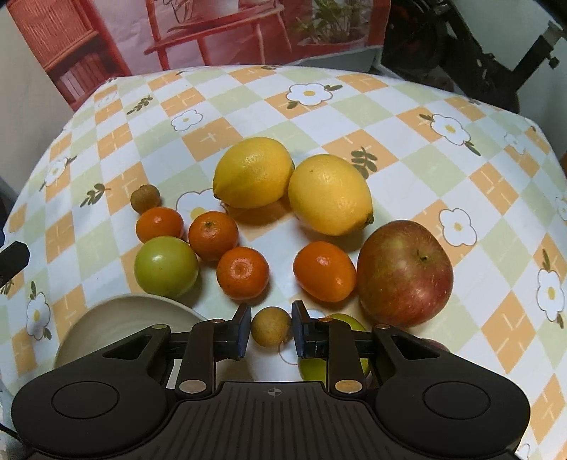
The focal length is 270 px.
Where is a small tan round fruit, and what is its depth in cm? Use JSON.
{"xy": [271, 327], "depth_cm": 13.3}
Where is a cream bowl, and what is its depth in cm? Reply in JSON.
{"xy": [117, 318], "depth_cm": 18.2}
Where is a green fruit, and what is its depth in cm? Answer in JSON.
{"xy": [166, 266], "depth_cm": 16.9}
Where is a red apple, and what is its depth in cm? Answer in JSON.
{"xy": [405, 272], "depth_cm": 12.9}
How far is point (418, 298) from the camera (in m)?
0.127
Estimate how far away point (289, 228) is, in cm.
21.4
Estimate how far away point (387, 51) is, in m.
0.905
